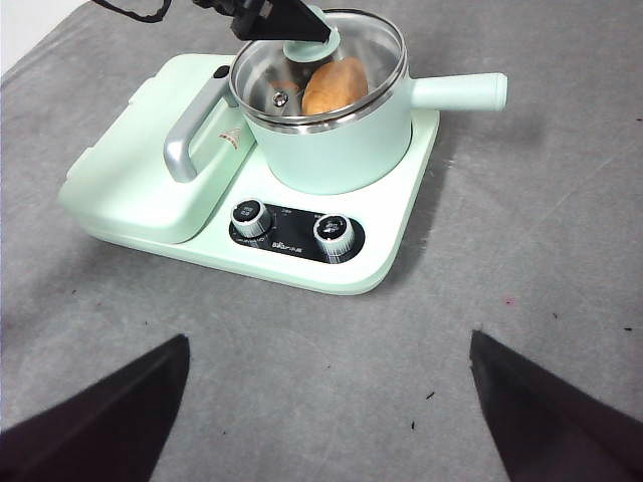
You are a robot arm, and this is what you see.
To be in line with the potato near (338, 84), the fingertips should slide 0.3 inches to the right.
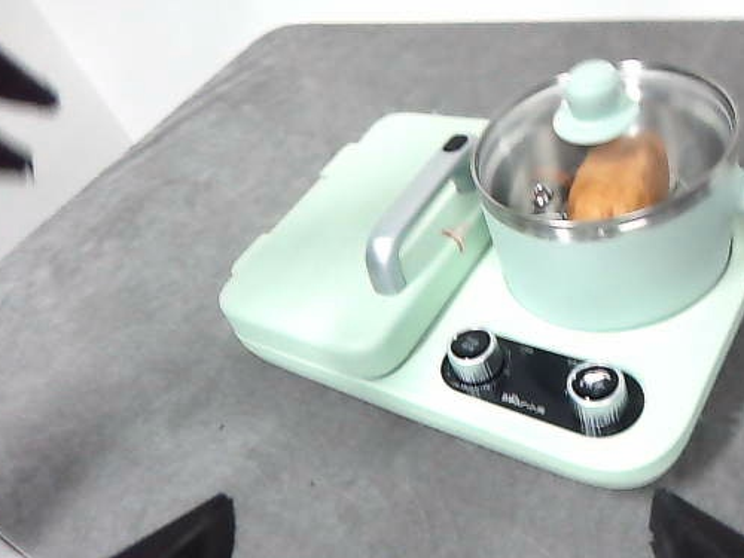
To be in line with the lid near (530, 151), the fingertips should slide 2.3 inches to the right.
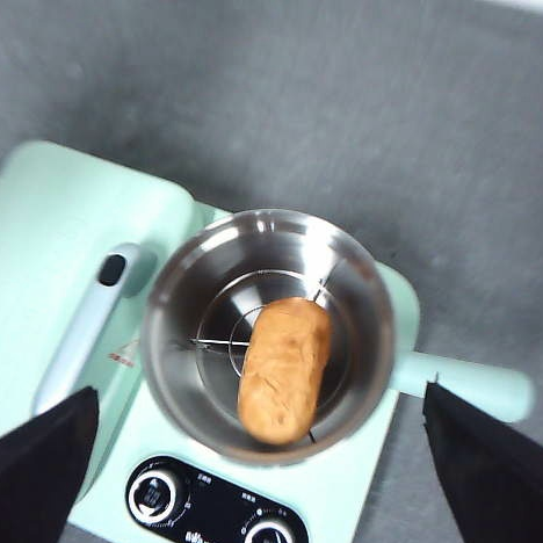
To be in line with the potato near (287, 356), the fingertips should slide 0.6 inches to the right.
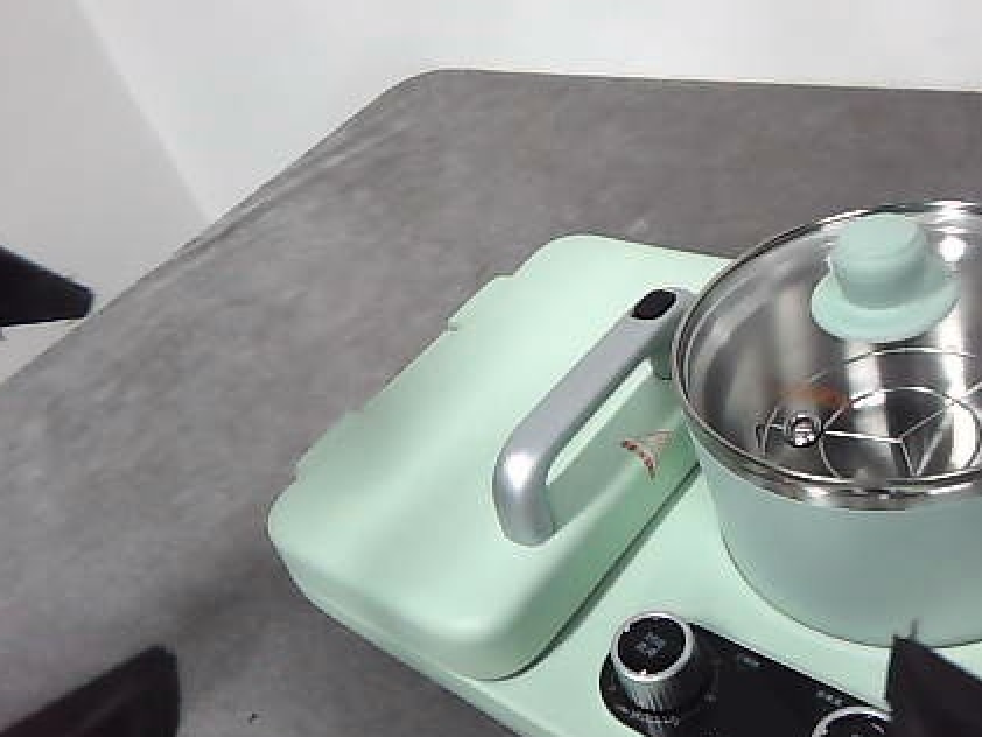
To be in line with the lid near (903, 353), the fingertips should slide 5.2 inches to the right.
